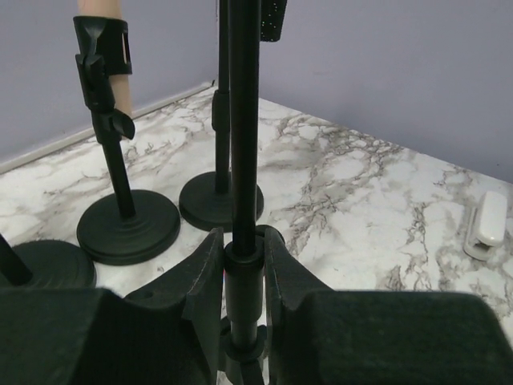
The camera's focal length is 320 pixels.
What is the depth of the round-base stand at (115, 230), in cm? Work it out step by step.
Physical size: about 10.8 cm
Edge pixels: (78, 237), (179, 218)
Size in pixels = sqrt((179 - 78)^2 + (237 - 218)^2) = 103 px
Distance from the camera = focal length * physical size / size in pixels = 320 * 10.8 / 103 = 33.6 cm
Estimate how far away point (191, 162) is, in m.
0.487
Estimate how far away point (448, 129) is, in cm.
55.2
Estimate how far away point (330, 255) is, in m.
0.363
